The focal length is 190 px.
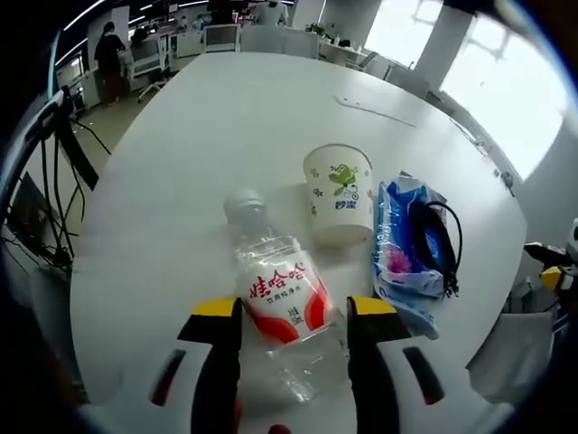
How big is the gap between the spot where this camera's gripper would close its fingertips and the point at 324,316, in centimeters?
3.5

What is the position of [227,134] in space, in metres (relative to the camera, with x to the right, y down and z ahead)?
(-0.098, -0.117, 0.244)

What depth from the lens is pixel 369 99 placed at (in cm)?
48.9

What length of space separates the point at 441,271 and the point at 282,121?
0.309 meters

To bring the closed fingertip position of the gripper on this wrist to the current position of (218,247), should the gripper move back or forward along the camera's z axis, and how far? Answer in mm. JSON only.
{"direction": "forward", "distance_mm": 34}

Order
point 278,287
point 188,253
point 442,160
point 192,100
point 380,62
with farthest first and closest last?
point 380,62, point 442,160, point 192,100, point 188,253, point 278,287

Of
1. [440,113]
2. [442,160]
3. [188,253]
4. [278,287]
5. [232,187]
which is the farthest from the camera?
[440,113]

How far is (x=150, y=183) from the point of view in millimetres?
174

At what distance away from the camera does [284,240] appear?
11.5 centimetres

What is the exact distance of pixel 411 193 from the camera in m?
0.202

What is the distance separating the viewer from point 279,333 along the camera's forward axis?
91 mm

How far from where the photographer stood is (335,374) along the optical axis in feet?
0.379

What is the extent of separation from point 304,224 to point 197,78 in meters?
0.507

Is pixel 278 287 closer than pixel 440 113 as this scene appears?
Yes

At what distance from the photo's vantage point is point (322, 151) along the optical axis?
16.7 centimetres

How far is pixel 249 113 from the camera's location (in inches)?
11.29

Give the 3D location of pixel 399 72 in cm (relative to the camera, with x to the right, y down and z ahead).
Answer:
(124.1, -169.4, 152.7)

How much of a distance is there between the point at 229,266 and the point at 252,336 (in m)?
0.062

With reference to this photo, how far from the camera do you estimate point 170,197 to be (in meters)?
0.172

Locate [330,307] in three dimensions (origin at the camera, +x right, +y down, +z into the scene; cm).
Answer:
(2.0, 5.4, 10.1)

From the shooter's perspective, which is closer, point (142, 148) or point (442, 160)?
point (142, 148)

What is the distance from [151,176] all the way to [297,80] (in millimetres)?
466

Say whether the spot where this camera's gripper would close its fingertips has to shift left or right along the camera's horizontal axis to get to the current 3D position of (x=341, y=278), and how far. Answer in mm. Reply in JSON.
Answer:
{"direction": "right", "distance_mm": 46}

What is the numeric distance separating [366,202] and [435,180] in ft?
0.955

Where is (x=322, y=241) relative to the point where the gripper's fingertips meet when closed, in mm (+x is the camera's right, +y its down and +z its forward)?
(27, -27, 45)

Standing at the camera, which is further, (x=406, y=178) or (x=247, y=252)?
(x=406, y=178)

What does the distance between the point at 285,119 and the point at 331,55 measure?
14.185 feet
